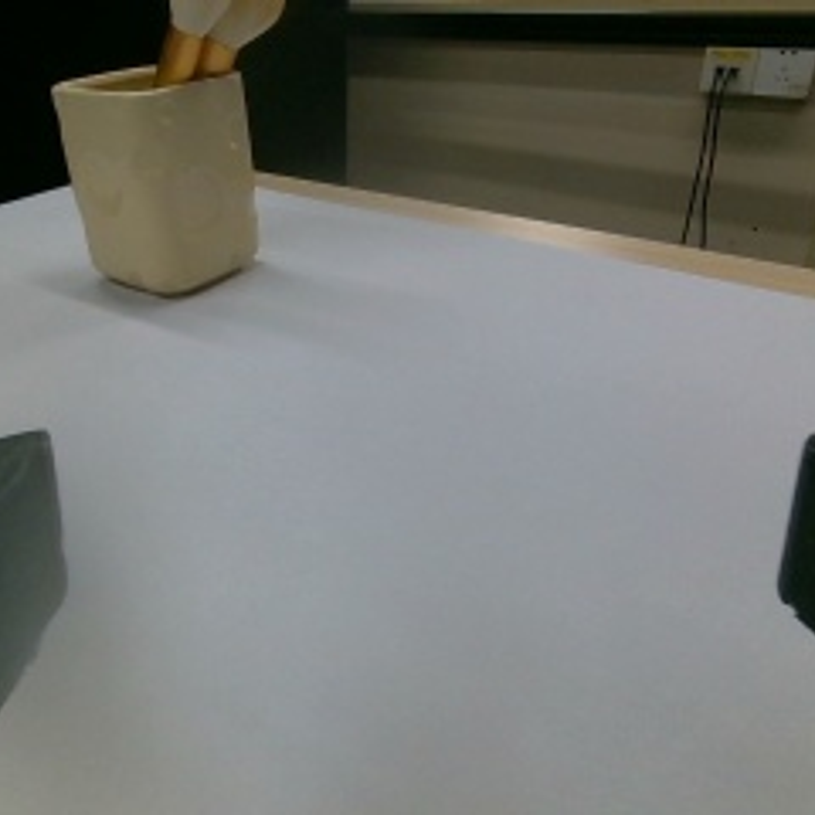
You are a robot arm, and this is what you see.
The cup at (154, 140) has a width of 3.8 in.
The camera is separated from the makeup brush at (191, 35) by 14.4 in.
